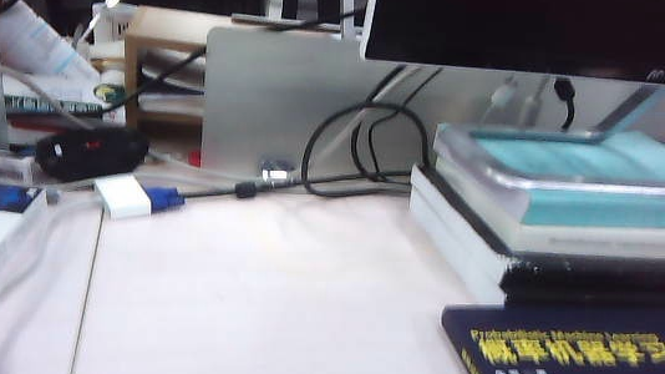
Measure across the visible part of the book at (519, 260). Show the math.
Real size: about 20.6 cm
Edge pixels: (415, 219), (627, 303)
Size in the image = sqrt((627 - 415)^2 + (303 - 219)^2) = 228 px
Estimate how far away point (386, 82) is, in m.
0.605
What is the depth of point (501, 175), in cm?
47.5
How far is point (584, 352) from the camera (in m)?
0.403
